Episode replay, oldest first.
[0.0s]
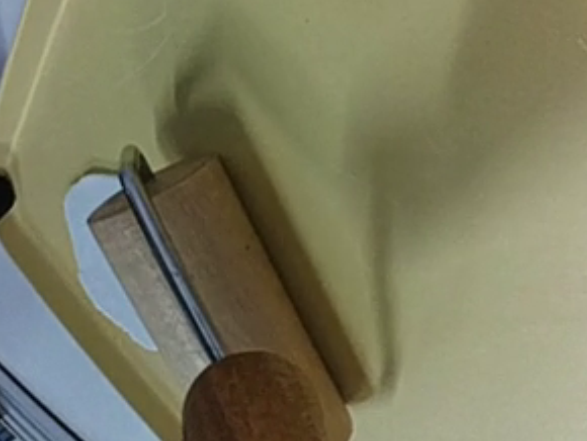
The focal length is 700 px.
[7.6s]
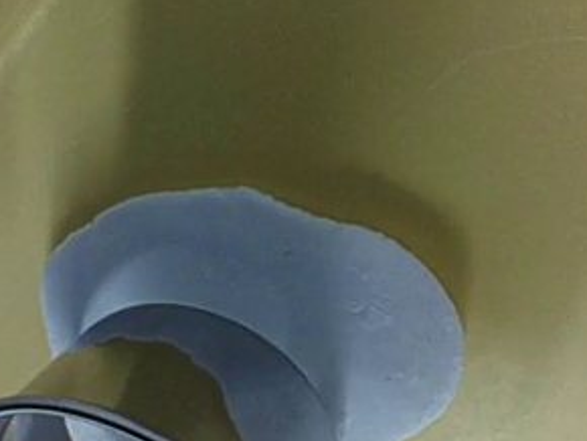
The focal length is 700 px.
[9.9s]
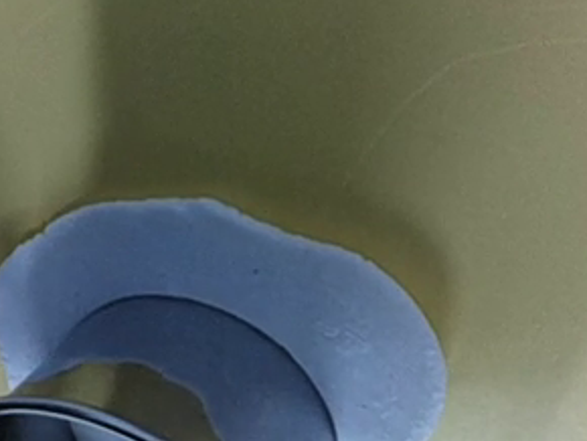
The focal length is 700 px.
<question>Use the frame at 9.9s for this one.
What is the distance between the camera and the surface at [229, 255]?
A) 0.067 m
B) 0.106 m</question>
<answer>B</answer>
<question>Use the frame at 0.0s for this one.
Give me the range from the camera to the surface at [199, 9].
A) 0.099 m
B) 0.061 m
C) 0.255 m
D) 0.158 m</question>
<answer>D</answer>
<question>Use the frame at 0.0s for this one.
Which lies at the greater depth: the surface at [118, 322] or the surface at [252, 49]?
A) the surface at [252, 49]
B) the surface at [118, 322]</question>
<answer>B</answer>
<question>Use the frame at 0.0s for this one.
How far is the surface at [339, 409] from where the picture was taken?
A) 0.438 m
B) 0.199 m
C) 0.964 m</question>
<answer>B</answer>
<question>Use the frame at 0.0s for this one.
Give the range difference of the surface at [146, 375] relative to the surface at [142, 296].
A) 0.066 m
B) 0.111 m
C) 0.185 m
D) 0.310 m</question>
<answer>B</answer>
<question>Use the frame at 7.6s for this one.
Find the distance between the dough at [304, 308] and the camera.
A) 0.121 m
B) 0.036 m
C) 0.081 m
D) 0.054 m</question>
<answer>A</answer>
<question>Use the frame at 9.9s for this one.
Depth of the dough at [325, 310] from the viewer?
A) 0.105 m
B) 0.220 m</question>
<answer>A</answer>
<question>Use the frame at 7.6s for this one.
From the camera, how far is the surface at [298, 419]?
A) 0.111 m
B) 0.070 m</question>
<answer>A</answer>
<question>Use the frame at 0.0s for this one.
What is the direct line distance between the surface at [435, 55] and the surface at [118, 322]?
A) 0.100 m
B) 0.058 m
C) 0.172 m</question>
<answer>C</answer>
